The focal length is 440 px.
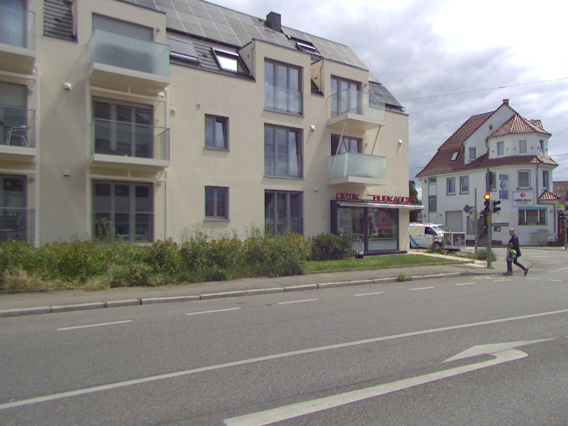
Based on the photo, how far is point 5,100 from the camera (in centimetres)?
1453

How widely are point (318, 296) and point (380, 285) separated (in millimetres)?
2439

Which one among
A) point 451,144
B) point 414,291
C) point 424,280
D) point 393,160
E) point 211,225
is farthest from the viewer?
point 451,144

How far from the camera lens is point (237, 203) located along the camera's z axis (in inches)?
720

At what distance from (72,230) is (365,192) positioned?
13163 mm

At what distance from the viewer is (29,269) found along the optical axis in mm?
10767

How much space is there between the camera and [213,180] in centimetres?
1775

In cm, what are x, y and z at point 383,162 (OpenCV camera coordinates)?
(525, -254, 2265)

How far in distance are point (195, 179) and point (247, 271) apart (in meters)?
5.57

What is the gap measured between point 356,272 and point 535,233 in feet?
103

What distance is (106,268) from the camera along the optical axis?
36.9 ft

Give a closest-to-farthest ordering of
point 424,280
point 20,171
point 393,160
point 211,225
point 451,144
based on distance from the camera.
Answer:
point 424,280 → point 20,171 → point 211,225 → point 393,160 → point 451,144

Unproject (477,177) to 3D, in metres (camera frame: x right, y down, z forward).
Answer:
(19.39, -3.43, 41.94)

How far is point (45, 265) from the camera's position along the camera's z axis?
10937 millimetres

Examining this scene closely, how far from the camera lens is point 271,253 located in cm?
1390

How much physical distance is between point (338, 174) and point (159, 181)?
772cm

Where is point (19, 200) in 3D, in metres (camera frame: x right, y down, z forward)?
(-8.29, -0.37, 14.66)

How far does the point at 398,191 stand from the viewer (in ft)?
76.0

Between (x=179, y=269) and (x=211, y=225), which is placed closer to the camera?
(x=179, y=269)

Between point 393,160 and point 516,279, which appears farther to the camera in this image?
point 393,160

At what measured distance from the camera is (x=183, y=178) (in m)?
17.2

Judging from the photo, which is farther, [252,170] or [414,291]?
[252,170]

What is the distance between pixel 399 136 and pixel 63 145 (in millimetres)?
15861
